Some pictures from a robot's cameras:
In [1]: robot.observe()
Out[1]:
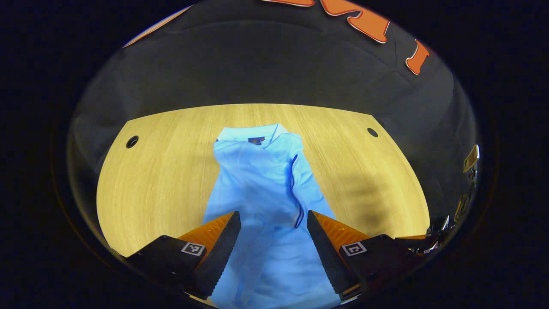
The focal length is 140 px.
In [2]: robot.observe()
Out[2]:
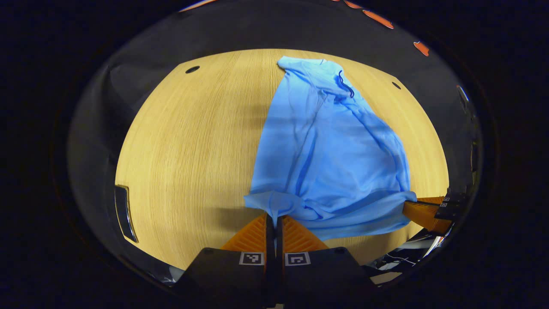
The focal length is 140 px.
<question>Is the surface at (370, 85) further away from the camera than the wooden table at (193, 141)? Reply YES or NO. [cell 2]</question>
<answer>YES</answer>
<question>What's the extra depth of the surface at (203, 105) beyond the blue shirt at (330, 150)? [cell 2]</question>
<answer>Roughly 51 mm</answer>
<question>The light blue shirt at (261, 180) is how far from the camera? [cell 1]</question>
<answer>Roughly 258 mm</answer>
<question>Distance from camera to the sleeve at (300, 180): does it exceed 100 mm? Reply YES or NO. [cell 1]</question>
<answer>YES</answer>
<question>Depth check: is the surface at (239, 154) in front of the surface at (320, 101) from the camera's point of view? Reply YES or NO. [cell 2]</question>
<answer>YES</answer>
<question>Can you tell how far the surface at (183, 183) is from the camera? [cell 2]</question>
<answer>Roughly 178 mm</answer>
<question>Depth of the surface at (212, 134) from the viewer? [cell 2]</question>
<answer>Roughly 215 mm</answer>
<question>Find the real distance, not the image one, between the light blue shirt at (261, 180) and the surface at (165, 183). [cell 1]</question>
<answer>Roughly 215 mm</answer>
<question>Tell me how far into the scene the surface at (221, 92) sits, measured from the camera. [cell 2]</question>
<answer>Roughly 265 mm</answer>
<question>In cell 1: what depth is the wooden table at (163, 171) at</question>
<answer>Roughly 238 mm</answer>
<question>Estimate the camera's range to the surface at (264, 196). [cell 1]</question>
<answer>Roughly 241 mm</answer>
